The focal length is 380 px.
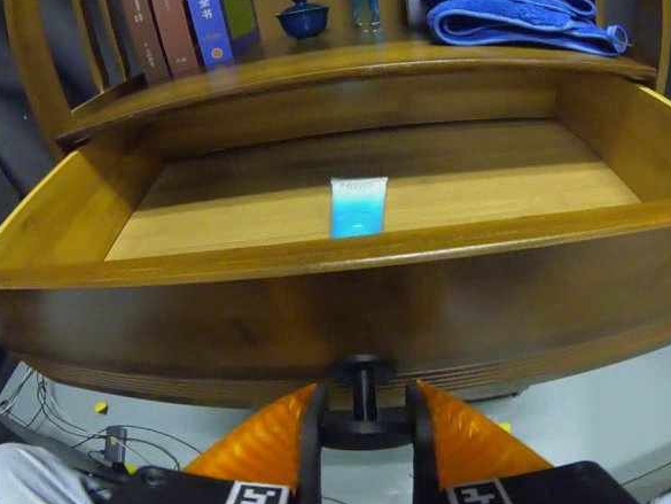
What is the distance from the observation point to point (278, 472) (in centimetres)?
8.3

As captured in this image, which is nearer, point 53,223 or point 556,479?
point 556,479

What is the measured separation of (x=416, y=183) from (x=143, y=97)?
0.274 meters

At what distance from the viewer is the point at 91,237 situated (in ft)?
0.945

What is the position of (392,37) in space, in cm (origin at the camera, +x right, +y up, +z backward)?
(5.5, 25.5, -32.7)

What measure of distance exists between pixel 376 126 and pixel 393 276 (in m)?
0.328

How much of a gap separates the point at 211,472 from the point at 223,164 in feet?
1.194

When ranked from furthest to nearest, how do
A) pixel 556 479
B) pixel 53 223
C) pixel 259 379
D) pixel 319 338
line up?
1. pixel 53 223
2. pixel 259 379
3. pixel 319 338
4. pixel 556 479

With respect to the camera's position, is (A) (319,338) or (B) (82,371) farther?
(B) (82,371)

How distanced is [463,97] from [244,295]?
35.7cm

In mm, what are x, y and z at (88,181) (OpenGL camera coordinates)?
(-228, 69, -284)

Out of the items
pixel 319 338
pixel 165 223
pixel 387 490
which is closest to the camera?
pixel 319 338

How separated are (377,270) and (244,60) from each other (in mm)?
352

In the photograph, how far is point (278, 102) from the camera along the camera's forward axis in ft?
1.204

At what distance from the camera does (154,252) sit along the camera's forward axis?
11.82 inches

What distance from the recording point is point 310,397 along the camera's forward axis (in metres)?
0.125

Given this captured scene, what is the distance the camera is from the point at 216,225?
0.310 m

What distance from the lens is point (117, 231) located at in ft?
1.068

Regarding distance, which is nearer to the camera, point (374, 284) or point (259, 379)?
point (374, 284)

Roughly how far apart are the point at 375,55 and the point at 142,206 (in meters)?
0.282

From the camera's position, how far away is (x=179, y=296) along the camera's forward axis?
0.387ft

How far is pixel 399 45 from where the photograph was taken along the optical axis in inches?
10.90

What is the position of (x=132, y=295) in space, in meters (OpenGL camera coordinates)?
(-0.073, -0.018, -0.120)
